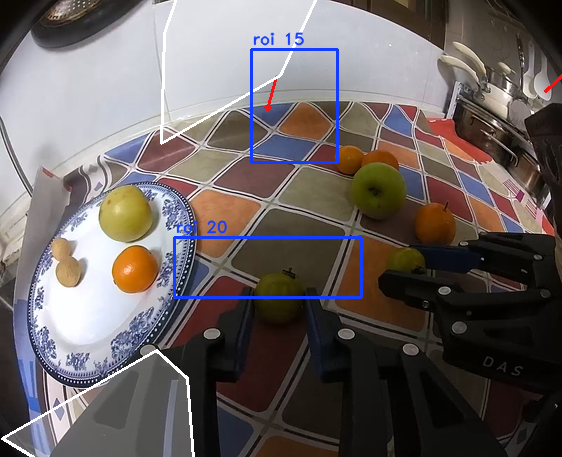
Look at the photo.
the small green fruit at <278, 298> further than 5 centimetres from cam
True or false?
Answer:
true
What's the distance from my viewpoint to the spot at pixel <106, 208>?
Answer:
13.1 centimetres
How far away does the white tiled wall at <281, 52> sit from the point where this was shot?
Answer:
24.1 centimetres
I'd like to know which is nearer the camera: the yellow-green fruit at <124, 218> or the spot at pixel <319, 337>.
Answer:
the spot at pixel <319, 337>
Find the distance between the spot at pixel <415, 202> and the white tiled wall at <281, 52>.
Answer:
28.8 centimetres
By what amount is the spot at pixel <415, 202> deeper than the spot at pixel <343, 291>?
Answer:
6.3 centimetres
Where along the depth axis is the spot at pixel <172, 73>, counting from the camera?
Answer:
20.8 centimetres
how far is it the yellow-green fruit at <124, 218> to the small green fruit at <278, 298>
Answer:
13.3 centimetres
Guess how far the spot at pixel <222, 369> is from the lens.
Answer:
6.3 centimetres
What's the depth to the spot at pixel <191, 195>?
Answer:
20.4 centimetres
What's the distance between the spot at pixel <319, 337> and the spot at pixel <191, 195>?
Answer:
18.3 centimetres
